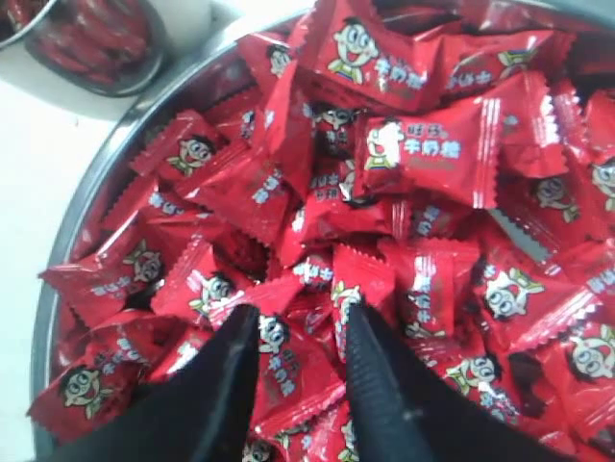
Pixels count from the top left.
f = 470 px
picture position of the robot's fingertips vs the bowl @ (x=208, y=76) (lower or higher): lower
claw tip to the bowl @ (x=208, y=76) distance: 9.2 centimeters
